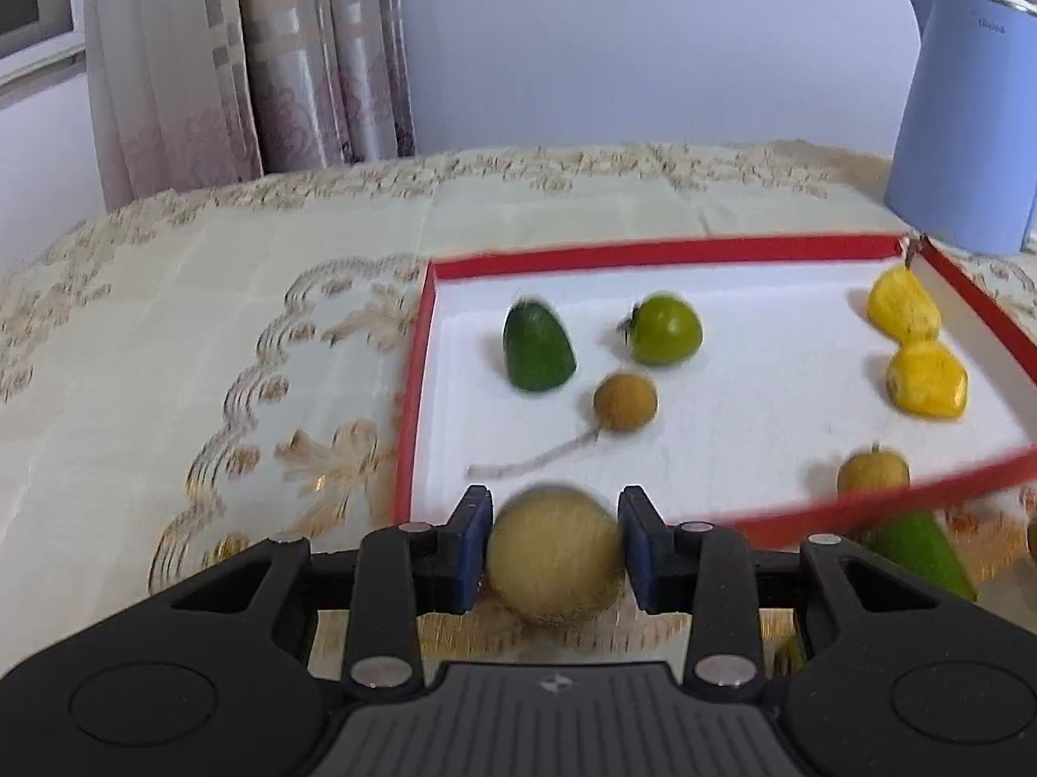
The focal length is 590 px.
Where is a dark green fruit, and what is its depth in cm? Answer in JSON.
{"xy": [540, 359], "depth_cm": 26.5}
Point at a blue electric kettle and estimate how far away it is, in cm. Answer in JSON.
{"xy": [971, 178], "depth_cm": 39.0}
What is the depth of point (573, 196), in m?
0.472
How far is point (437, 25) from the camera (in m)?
1.115
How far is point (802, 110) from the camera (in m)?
1.055
